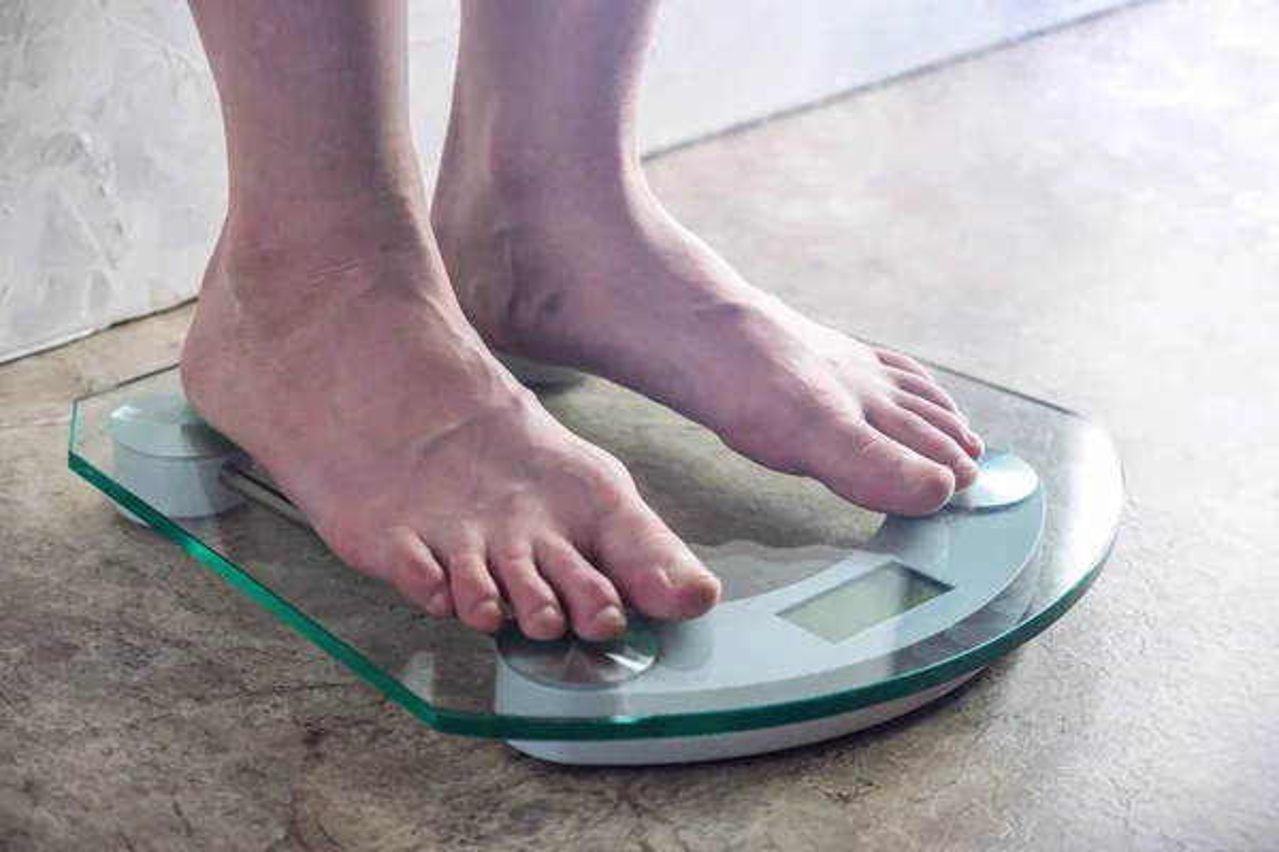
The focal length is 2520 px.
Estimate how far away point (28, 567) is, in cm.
91.7
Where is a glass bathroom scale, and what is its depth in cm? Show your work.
Position in the image: (742, 520)
Opposite edges: (120, 520), (1083, 588)
Size in the image = √((1083 − 120)² + (588 − 520)²) = 965 px
Physical size ≈ 31.8 cm
Depth = focal length × physical size / size in the image = 2520 × 31.8 / 965 = 83.0 cm
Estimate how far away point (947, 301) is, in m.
1.211
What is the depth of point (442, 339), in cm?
87.1
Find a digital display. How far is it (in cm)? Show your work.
Position in the image: (864, 601)
Opposite edges: (787, 620), (949, 586)
Size in the image = √((949 − 787)² + (620 − 586)²) = 166 px
Physical size ≈ 5.4 cm
Depth = focal length × physical size / size in the image = 2520 × 5.4 / 166 = 82.0 cm
